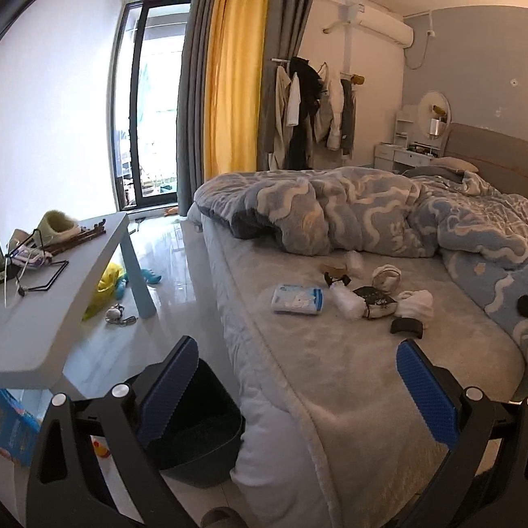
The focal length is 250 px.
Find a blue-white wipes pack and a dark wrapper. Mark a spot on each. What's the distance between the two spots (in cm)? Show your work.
Blue-white wipes pack: pixel (298, 299), depth ≈ 36.6 cm
Dark wrapper: pixel (373, 301), depth ≈ 36.5 cm
Offset in the image plane ≈ 11.4 cm
Depth offset = 36.6 - 36.5 = 0.1 cm
Straight-line distance = sqrt(offset in the image plane^2 + depth offset^2) = sqrt(11.4^2 + 0.1^2) = 11.4 cm
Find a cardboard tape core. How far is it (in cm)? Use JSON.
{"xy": [387, 276], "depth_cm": 42.5}
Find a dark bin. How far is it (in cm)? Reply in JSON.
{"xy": [200, 431], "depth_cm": 54.2}
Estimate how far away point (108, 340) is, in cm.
78.0
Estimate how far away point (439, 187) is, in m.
1.37
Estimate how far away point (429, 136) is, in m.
2.01
